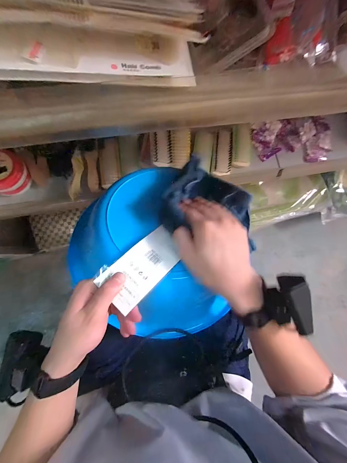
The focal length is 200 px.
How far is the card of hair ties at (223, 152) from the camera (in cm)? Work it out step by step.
Edges: (226, 128), (221, 175)
True size ≈ 13.4 cm
Size in pixels = √((226 - 221)² + (175 - 128)²) = 47 px
Distance = focal length × true size / size in pixels = 200 × 13.4 / 47 = 57.0 cm
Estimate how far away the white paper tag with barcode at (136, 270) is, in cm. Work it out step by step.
Edges: (98, 287), (165, 228)
True size ≈ 12.2 cm
Size in pixels = √((165 - 98)² + (287 - 228)²) = 89 px
Distance = focal length × true size / size in pixels = 200 × 12.2 / 89 = 27.4 cm
